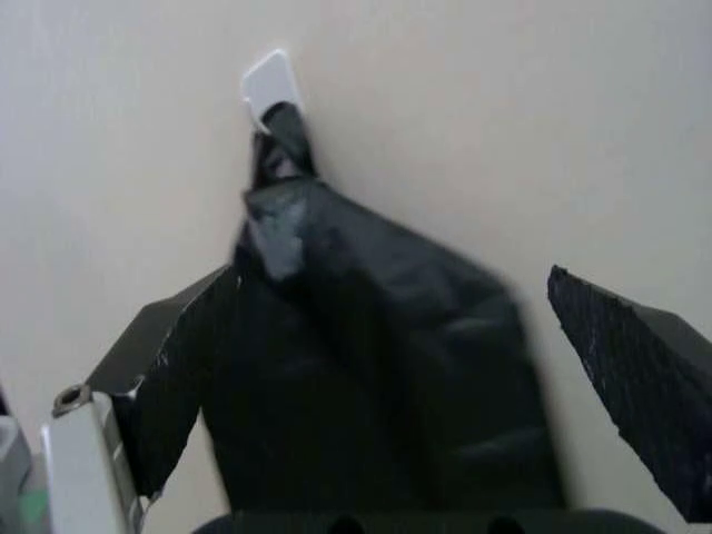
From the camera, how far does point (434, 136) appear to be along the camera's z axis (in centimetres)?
26.7

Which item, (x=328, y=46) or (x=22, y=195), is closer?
(x=328, y=46)

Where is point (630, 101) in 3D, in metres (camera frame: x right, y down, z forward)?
(0.171, -0.078, 0.220)

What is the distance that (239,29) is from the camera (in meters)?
0.310

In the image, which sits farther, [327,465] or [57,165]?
[57,165]

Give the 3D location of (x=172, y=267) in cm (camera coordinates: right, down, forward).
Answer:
(-19.4, -0.2, 38.8)

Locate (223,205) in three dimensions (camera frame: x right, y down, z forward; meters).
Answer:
(-0.125, -0.047, 0.349)

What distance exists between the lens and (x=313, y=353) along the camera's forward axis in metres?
0.305

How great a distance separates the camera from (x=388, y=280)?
0.863 feet

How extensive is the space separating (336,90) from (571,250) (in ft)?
0.640

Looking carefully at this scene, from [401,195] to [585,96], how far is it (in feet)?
0.428

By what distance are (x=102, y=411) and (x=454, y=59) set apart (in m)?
0.256

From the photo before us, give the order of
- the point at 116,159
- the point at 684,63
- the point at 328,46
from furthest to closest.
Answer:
the point at 116,159 → the point at 328,46 → the point at 684,63

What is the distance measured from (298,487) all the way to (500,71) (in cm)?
30.8

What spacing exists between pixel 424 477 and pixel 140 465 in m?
0.249

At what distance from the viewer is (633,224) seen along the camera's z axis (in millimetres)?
230

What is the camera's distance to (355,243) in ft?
0.863

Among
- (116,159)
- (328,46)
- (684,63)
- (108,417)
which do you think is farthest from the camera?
(116,159)

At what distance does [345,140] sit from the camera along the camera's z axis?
294 mm

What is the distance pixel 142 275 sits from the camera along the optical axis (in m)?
0.408

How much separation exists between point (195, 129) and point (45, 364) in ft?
1.302

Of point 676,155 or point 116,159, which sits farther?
point 116,159

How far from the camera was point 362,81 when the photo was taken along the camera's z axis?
280mm
